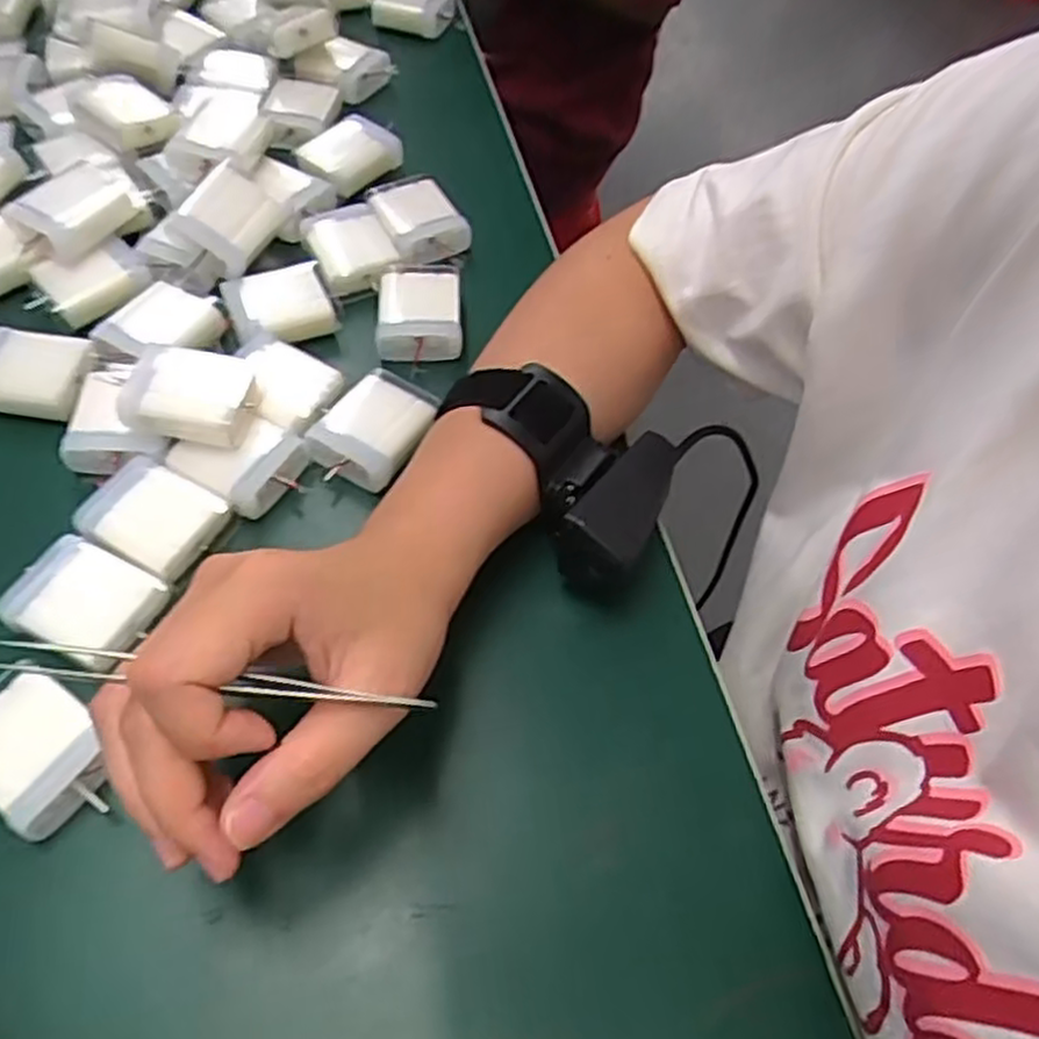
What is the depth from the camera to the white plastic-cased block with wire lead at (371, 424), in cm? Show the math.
Edges: (402, 379), (326, 481)
True span across the line of sight ≈ 5.8 cm
Span in the image = √((402 - 326)² + (481 - 379)²) = 127 px
Focal length ≈ 830 px
Depth = focal length × true span / span in the image = 830 × 5.8 / 127 = 37.9 cm
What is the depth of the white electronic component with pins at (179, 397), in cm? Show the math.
Edges: (125, 382), (256, 408)
True span across the line of sight ≈ 5.8 cm
Span in the image = √((256 - 125)² + (408 - 382)²) = 134 px
Depth = focal length × true span / span in the image = 830 × 5.8 / 134 = 35.9 cm
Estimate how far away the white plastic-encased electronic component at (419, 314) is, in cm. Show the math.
Edges: (418, 269), (417, 363)
True span across the line of sight ≈ 4.8 cm
Span in the image = √((418 - 417)² + (363 - 269)²) = 94 px
Depth = focal length × true span / span in the image = 830 × 4.8 / 94 = 42.4 cm
